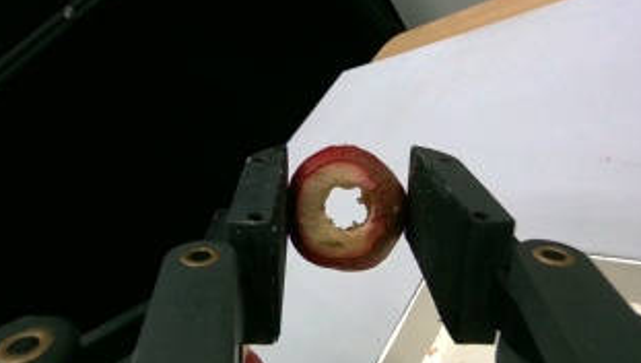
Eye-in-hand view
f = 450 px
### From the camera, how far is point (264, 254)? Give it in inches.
2.9 in.

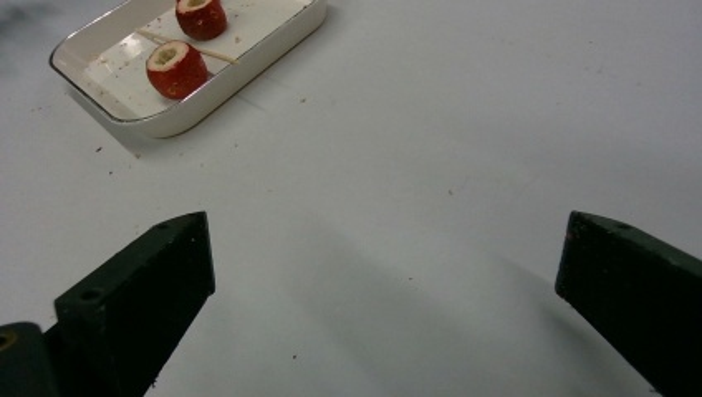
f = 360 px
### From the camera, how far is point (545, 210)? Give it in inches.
4.8 in.

